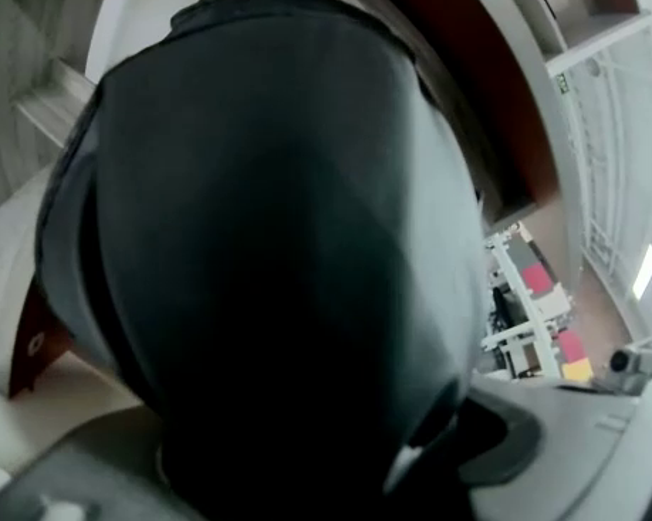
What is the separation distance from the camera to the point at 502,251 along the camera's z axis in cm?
193.8

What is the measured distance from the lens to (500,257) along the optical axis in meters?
1.980

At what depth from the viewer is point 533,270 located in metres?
1.592

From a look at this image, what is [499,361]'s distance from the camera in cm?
167.8
